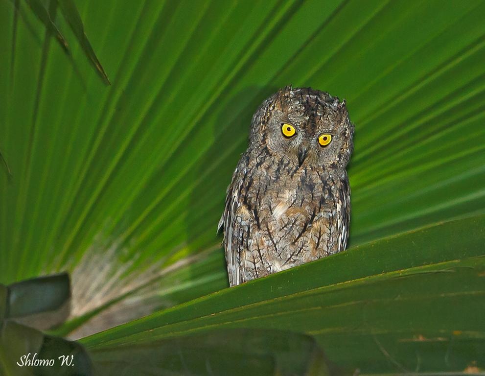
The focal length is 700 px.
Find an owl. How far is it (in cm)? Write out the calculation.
Position in the image: (289, 186)
Edges: (259, 277), (320, 92)
Apparent span = sqrt((320 - 259)^2 + (277 - 92)^2) = 195 px
Actual span: about 16.5 cm
Depth = focal length * actual span / apparent span = 700 * 16.5 / 195 = 59.2 cm
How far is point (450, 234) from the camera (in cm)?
28.1
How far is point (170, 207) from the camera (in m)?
0.459
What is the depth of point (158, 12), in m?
0.410
